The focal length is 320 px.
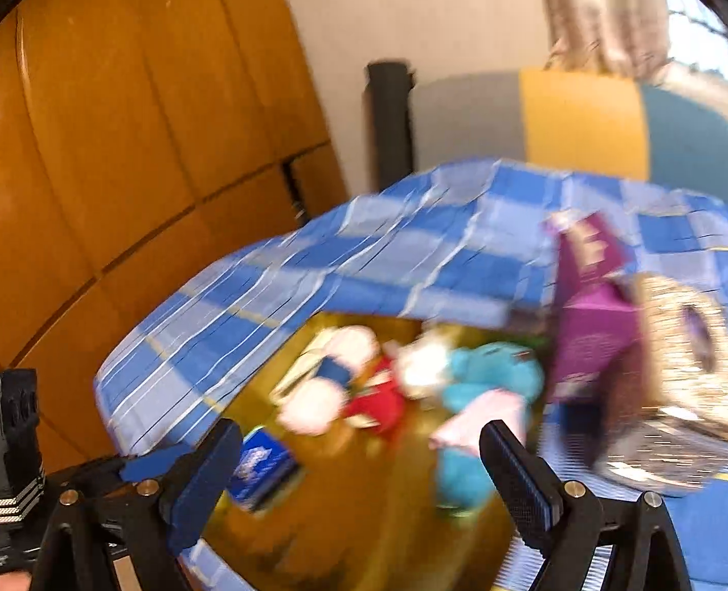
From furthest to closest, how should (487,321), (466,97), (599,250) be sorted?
(466,97)
(487,321)
(599,250)

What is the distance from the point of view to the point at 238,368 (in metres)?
0.409

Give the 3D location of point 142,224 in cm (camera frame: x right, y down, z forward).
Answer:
(-62.4, -22.4, 72.0)

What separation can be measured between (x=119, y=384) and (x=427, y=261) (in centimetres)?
61.9

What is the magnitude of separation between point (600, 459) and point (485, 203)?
1.673ft

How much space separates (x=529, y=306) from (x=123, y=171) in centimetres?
99.2

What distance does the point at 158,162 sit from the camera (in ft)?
2.388

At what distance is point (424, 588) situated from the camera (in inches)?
5.64

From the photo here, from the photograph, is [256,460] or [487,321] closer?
[256,460]

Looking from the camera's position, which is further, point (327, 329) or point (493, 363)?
point (327, 329)

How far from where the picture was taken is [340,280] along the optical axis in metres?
0.498

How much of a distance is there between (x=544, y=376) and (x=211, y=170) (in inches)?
41.06

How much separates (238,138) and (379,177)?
55.2 cm

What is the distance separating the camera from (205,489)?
7.0 cm

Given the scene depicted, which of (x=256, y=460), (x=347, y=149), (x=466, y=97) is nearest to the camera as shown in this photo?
(x=256, y=460)

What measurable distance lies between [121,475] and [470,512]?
25.0 cm

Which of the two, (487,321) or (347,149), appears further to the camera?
(347,149)

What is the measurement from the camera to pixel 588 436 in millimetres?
202

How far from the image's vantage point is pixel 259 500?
0.759 feet

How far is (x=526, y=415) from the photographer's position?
0.211 meters

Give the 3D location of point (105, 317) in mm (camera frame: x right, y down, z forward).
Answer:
(-694, 34, 637)

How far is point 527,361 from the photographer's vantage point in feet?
0.687

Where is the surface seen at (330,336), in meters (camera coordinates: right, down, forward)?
(-0.038, 0.046, 0.354)
